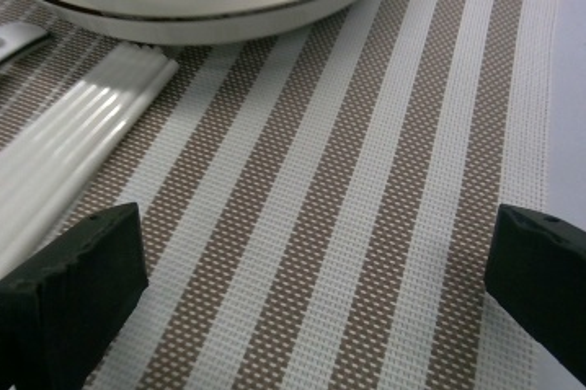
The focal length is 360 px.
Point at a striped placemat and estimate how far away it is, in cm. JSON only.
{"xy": [332, 147], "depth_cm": 12.0}
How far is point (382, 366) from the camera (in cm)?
9.1
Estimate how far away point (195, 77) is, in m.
0.135
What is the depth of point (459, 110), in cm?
12.7
